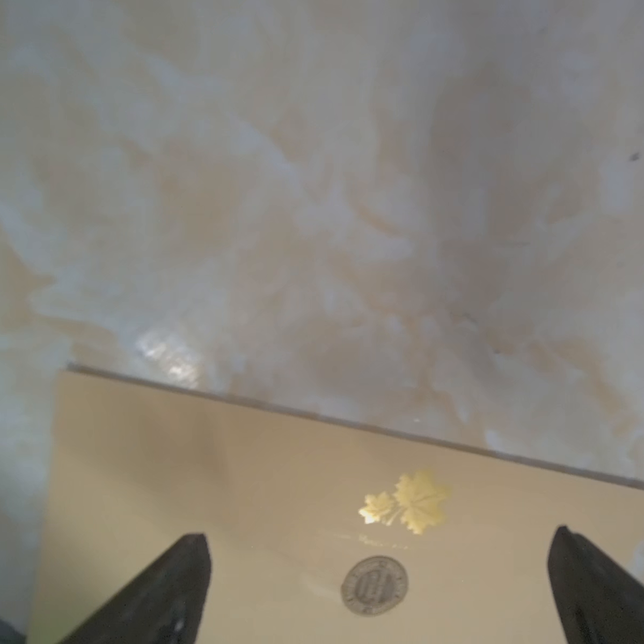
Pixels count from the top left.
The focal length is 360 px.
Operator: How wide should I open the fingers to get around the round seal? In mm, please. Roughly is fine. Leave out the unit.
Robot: 26
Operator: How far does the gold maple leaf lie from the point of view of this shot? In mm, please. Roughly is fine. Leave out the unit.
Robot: 131
